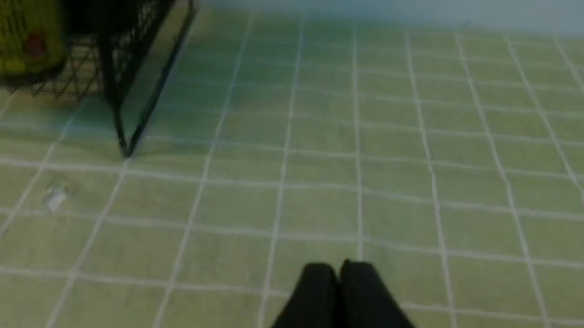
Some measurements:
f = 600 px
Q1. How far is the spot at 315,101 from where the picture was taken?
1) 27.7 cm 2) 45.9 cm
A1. 2

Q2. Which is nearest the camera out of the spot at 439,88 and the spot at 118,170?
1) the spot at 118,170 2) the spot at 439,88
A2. 1

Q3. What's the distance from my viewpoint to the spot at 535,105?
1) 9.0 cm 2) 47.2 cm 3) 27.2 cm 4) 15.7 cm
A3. 2

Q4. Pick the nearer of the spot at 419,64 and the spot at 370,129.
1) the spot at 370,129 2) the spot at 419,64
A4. 1

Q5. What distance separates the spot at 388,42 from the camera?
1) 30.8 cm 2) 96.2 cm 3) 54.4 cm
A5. 3

